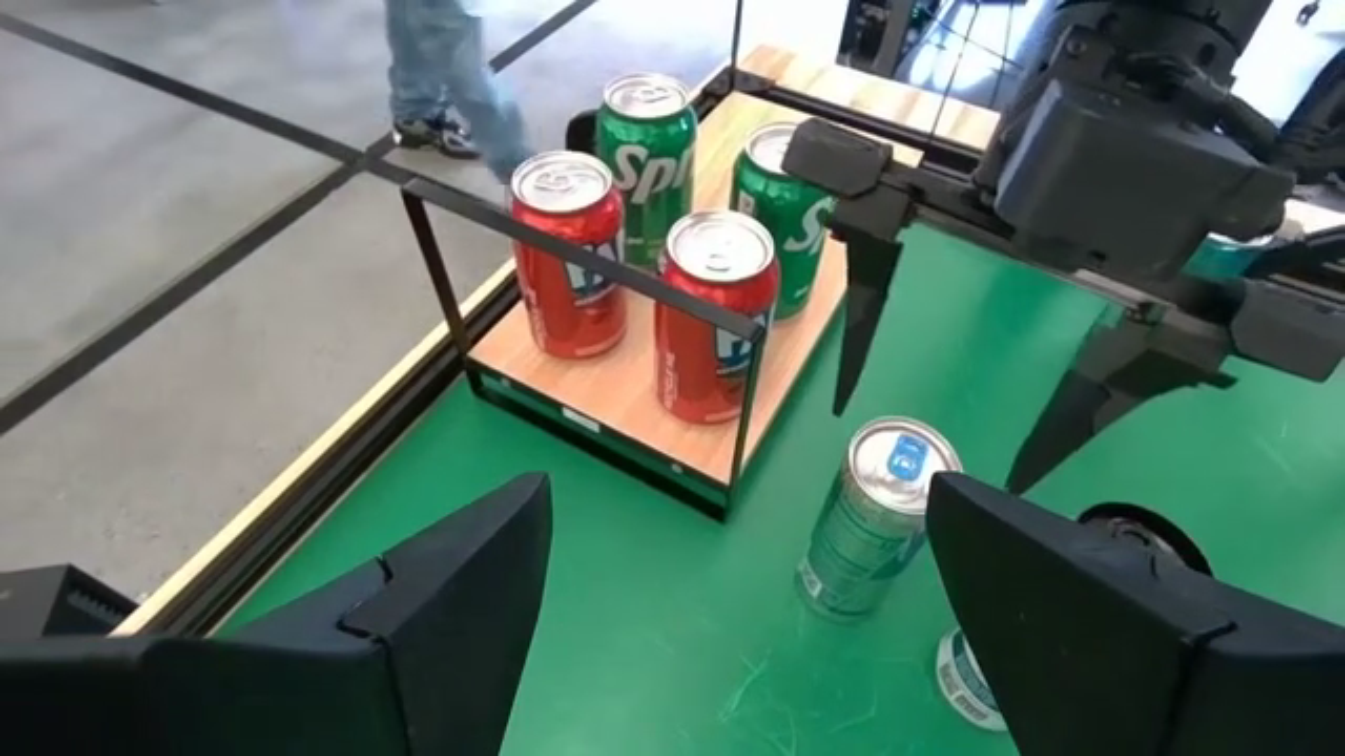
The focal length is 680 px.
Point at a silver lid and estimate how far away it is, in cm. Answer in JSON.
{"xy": [721, 248], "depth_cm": 35.2}
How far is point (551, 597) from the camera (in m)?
0.417
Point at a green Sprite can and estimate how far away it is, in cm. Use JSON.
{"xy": [787, 202], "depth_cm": 40.0}
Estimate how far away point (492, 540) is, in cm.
8.1
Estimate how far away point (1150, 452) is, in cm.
49.0
